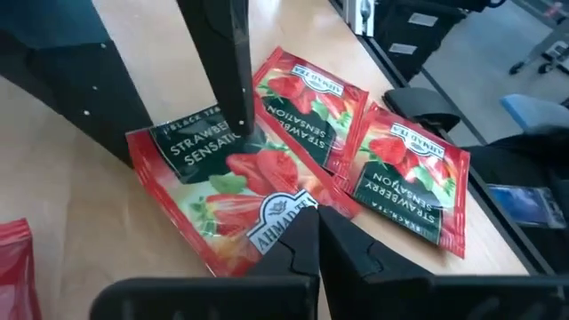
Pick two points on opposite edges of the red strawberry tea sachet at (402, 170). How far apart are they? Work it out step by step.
Physical size ≈ 6.0 cm
Opposite edges: (348, 140), (464, 205)
Size in the image = √((464 - 348)² + (205 - 140)²) = 133 px
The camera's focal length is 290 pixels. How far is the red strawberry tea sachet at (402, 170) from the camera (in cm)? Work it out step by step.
Depth = focal length · physical size / size in the image = 290 · 6.0 / 133 = 13.1 cm
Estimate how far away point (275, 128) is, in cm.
11.8
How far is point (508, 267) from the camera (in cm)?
12.1
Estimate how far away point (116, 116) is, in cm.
9.5
